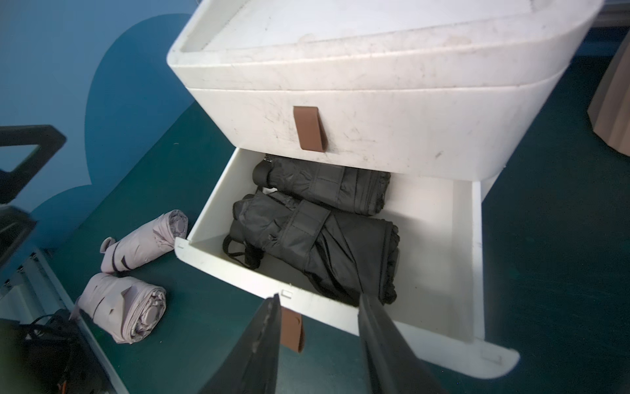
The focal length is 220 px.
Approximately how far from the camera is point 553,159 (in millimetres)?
301

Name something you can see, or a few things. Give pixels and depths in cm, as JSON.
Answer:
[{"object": "open drawer", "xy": [239, 274], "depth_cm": 18.3}]

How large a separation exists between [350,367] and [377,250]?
6.00 inches

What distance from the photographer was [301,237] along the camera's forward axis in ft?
0.677

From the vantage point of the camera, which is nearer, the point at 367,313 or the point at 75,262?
the point at 367,313

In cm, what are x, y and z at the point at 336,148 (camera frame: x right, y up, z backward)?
(1.8, 3.0, -18.3)

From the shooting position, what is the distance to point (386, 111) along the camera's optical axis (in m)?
0.139

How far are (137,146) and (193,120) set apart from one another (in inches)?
6.79

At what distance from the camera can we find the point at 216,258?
7.68 inches

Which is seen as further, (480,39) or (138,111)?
(138,111)

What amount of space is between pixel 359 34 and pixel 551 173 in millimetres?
325

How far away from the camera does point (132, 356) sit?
1.075 feet

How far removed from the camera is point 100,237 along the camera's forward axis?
0.484 metres

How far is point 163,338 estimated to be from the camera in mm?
328

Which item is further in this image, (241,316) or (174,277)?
(174,277)

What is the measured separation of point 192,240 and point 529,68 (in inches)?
10.55

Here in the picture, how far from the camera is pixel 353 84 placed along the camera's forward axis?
0.132 metres

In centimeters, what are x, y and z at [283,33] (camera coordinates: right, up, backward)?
(-2.6, 11.9, -18.4)
